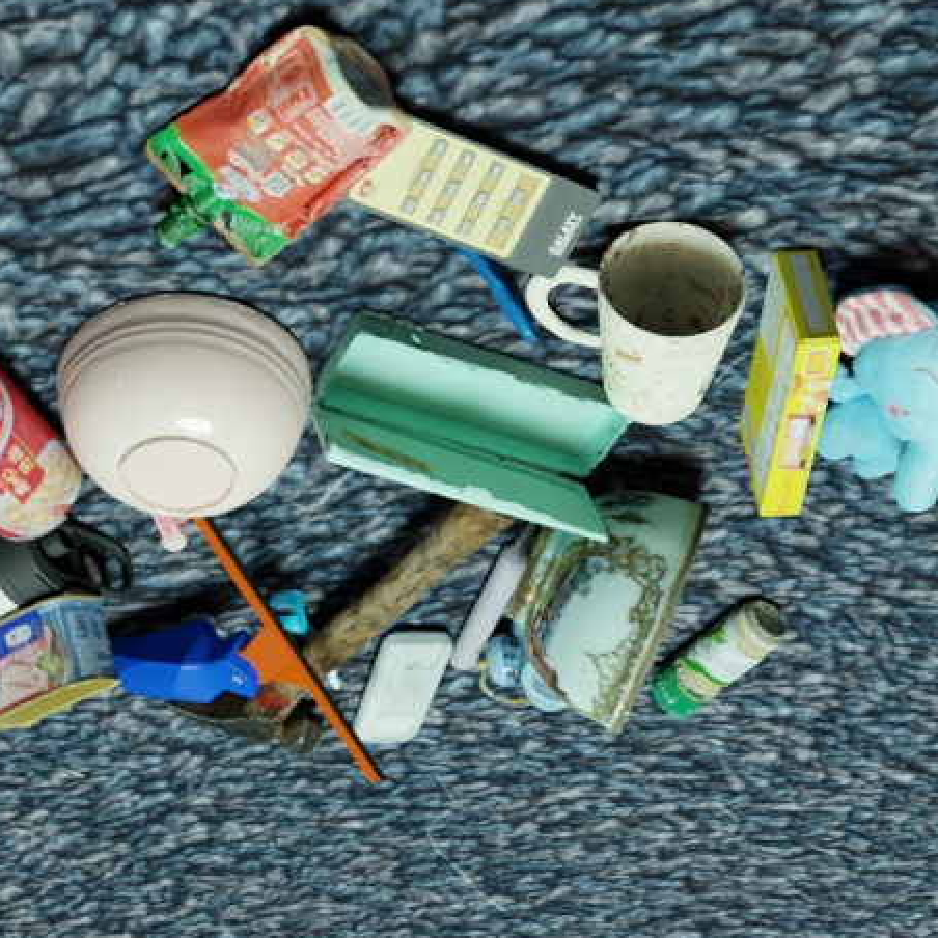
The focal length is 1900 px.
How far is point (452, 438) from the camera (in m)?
1.082
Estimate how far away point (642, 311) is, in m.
1.032
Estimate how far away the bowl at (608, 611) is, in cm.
121.2
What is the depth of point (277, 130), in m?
0.946
